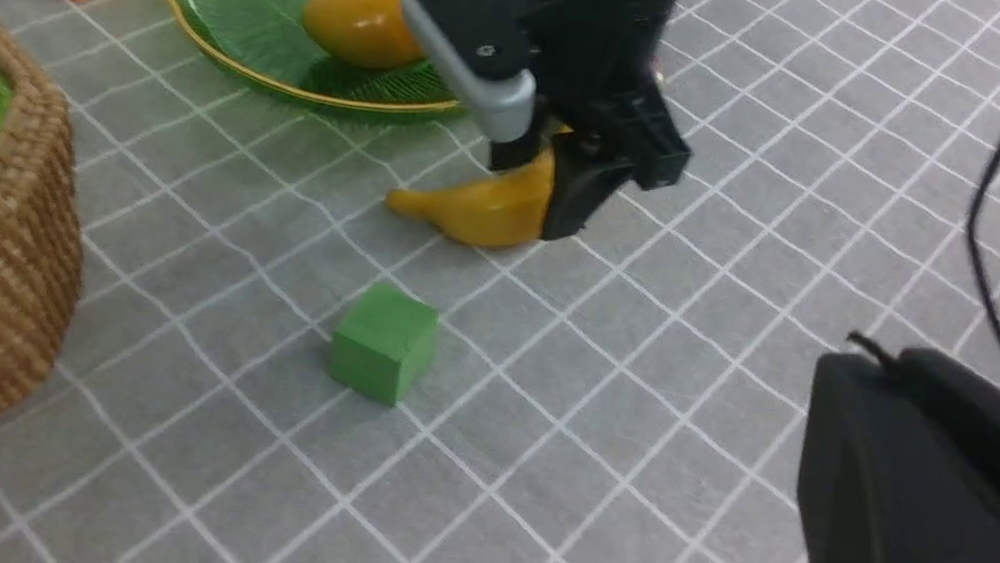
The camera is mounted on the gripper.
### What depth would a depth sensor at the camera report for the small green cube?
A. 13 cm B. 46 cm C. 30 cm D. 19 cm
B

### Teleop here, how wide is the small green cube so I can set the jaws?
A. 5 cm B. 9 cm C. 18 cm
A

